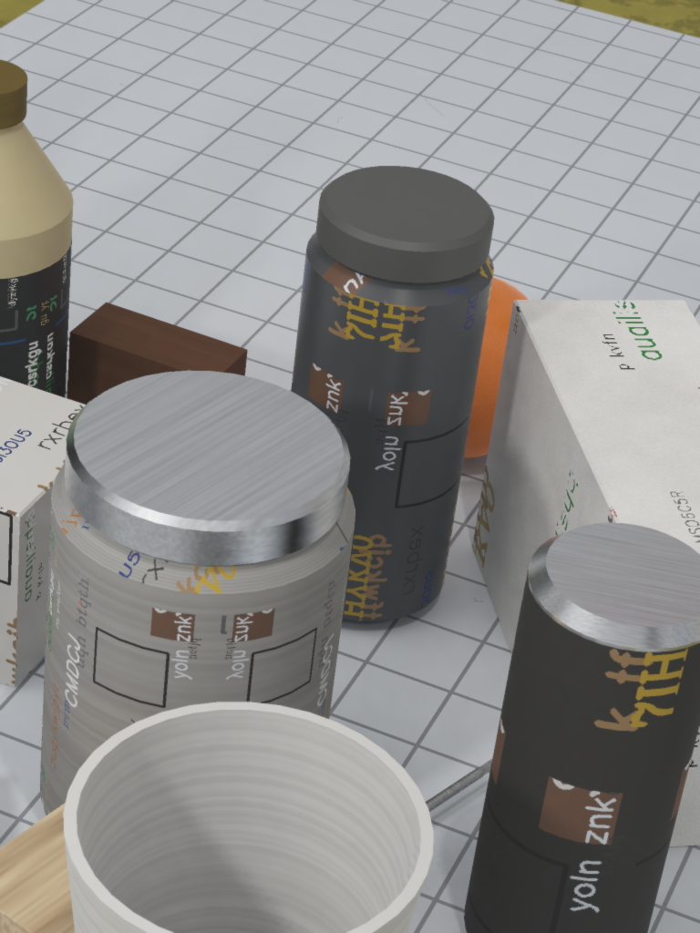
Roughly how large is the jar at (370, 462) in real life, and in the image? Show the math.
Actual size ≈ 15.5 cm
Endpoints: (348, 622), (413, 168)
Size in the image = √((413 - 348)² + (622 - 168)²) = 459 px
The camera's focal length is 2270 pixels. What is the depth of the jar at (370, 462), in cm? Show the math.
Distance = focal length · actual size / size in the image = 2270 · 15.5 / 459 = 76.7 cm
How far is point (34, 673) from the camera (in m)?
0.74
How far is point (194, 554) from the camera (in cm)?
59.7
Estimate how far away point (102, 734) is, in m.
0.64
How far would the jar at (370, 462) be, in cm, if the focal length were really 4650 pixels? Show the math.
Distance = focal length · actual size / size in the image = 4650 · 15.5 / 459 = 157.0 cm
